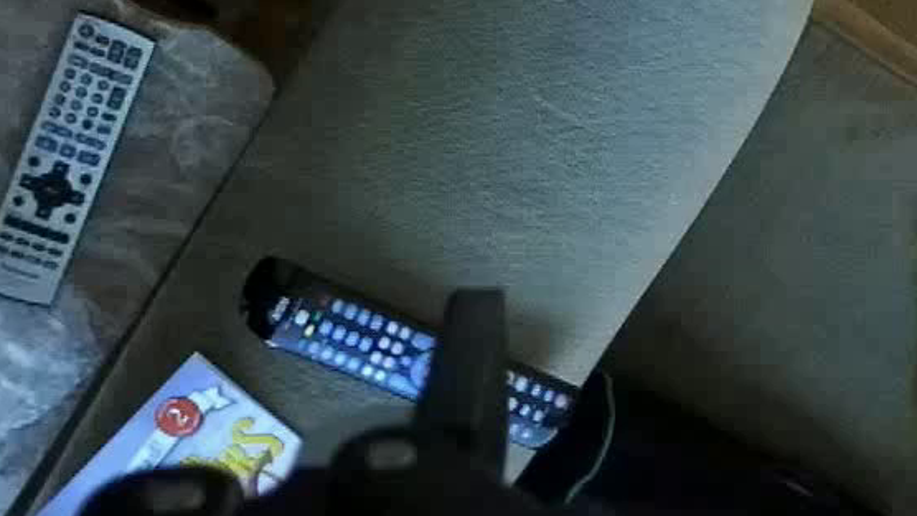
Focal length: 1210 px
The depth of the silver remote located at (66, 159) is 30.7 in.
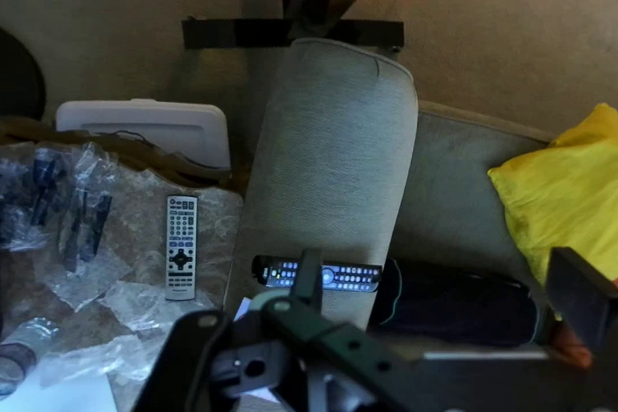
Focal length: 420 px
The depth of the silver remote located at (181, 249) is 29.9 in.
